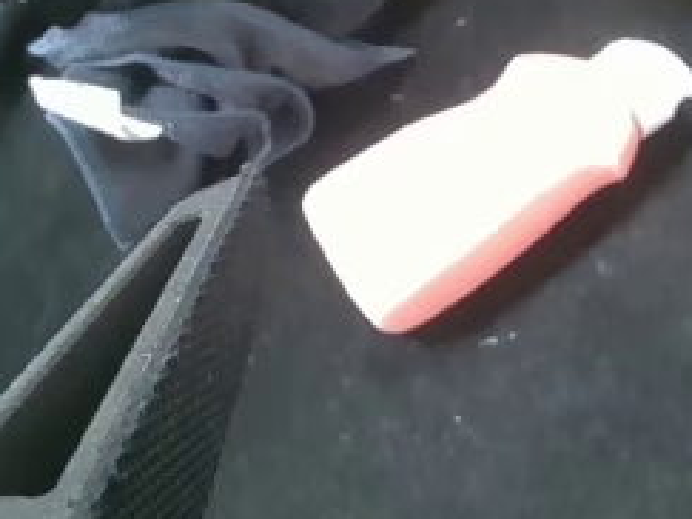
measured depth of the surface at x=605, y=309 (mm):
249
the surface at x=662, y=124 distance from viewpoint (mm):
263
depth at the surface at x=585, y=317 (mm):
251
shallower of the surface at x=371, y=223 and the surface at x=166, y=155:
surface at x=371, y=223
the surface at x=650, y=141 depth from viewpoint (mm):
269
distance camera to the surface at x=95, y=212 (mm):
348
